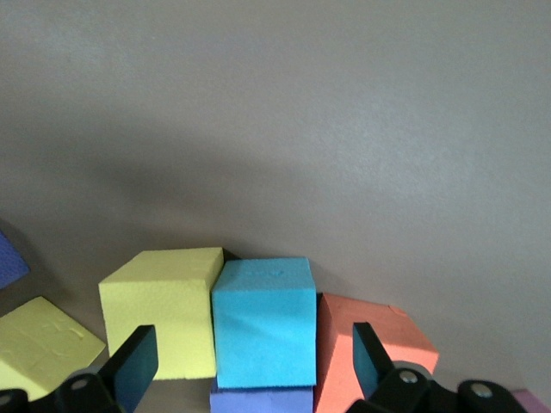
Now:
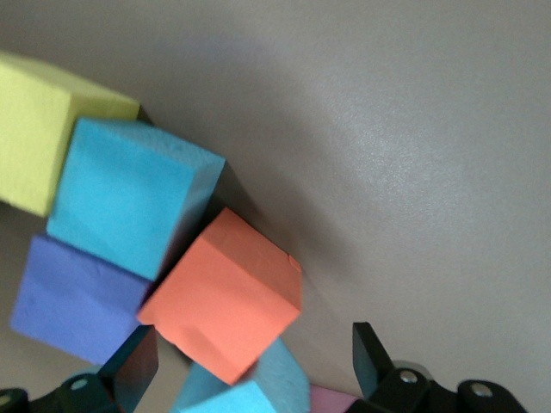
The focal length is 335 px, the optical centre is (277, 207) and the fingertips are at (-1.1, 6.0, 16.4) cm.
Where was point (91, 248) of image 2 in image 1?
[257, 383]
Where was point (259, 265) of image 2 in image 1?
[382, 330]
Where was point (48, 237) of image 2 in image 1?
[221, 390]
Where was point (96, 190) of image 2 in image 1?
[246, 339]
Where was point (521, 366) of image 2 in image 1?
out of view
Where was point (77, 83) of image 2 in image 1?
[192, 264]
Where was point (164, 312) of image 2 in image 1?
[335, 404]
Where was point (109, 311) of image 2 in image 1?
out of view
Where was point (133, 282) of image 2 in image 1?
[301, 393]
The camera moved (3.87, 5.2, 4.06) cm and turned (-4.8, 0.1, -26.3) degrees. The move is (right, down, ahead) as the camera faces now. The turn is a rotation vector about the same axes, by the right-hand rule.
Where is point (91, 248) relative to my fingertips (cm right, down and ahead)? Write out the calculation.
Match in image 1: (257, 383)
Lens distortion: small
Without the rotation = (257, 383) rotated by (4.8, -0.1, 26.3) degrees = (190, 324)
Parallax in x = 190 - 91 = 99 px
Pixels from centre = 190 - 277 = -87 px
Depth = (focal length * move right - pixels from centre * move ahead) / parallax = (335 * 3.87 - (-87) * 4.06) / 99 = (1296.45 - (-353.22)) / 99 = 1649.67 / 99 = 16.7 cm
Right of the camera = (x - centre x) * depth / focal length = (91 - 277) * 16.7 / 335 = -9.3 cm
Down from the camera = (y - centre y) * depth / focal length = (248 - 207) * 16.7 / 335 = 2.0 cm
From the fingertips = (right, down, depth) - fingertips = (-9.3, 2.0, 16.7) - (-1.1, 6.0, 16.4) = (-8.2, -4.0, 0.3) cm
If I closed now, would that point be between the fingertips? no
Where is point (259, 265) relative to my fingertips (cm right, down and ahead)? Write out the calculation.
Match in image 1: (382, 330)
Lens distortion: small
Without the rotation = (382, 330) rotated by (4.8, -0.1, 26.3) degrees = (321, 332)
Parallax in y = 332 - 265 = 67 px
Pixels from centre = 332 - 207 = 125 px
Depth = (focal length * move down - pixels from centre * move ahead) / parallax = (335 * 5.2 - 125 * 4.06) / 67 = (1742 - 507.5) / 67 = 1234.5 / 67 = 18.4 cm
Right of the camera = (x - centre x) * depth / focal length = (259 - 277) * 18.4 / 335 = -1.0 cm
Down from the camera = (y - centre y) * depth / focal length = (265 - 207) * 18.4 / 335 = 3.2 cm
From the fingertips = (right, down, depth) - fingertips = (-1.0, 3.2, 18.4) - (-1.1, 6.0, 16.4) = (0.1, -2.8, 2.0) cm
If I closed now, would that point be between the fingertips? no
